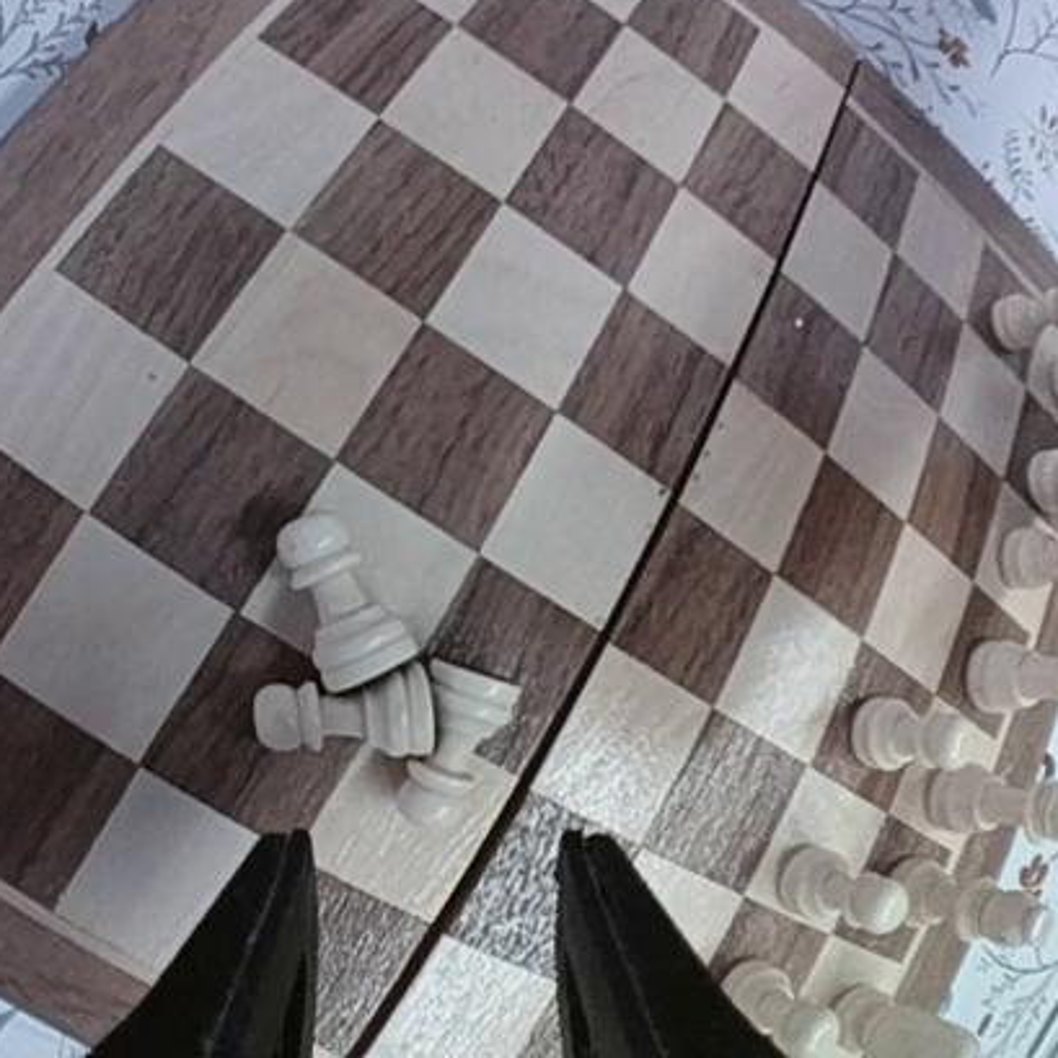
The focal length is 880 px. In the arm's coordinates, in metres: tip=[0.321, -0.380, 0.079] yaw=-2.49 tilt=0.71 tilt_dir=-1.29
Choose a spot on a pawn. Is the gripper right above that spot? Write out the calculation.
Pawn: at (366, 642)
Going straight down, the gripper lands at: (352, 791)
Error right in the picture ≈ -0.001 m
Error up in the picture ≈ 0.026 m
Picture right, in the arm's axes = (cos(yaw), sin(yaw)) = (cos(-2.49), sin(-2.49)) = (-0.795, -0.606)
Picture up, in the arm's axes = (-sin(yaw), cos(yaw)) = (0.606, -0.795)
Move = error right × picture right + error up × picture up = -0.001 × (-0.795, -0.606) + 0.026 × (0.606, -0.795) = (0.017, -0.020) m
Goal = tip + move = (0.321, -0.380) + (0.017, -0.020) = (0.338, -0.400) m
Distance to move = √(0.017² + (-0.020)²) = 0.026 m
Lined up (within 0.02 m)? 0.026 ≥ 0.02, so no
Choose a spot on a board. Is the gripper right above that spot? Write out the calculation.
Board: at (531, 257)
Going straight down, the gripper lands at: (352, 791)
Error right in the picture ≈ 0.034 m
Error up in the picture ≈ 0.097 m
Picture right, in the arm's axes = (cos(yaw), sin(yaw)) = (cos(-2.49), sin(-2.49)) = (-0.795, -0.606)
Picture up, in the arm's axes = (-sin(yaw), cos(yaw)) = (0.606, -0.795)
Move = error right × picture right + error up × picture up = 0.034 × (-0.795, -0.606) + 0.097 × (0.606, -0.795) = (0.032, -0.098) m
Goal = tip + move = (0.321, -0.380) + (0.032, -0.098) = (0.353, -0.478) m
Distance to move = √(0.032² + (-0.098)²) = 0.103 m
Lined up (within 0.02 m)? 0.103 ≥ 0.02, so no
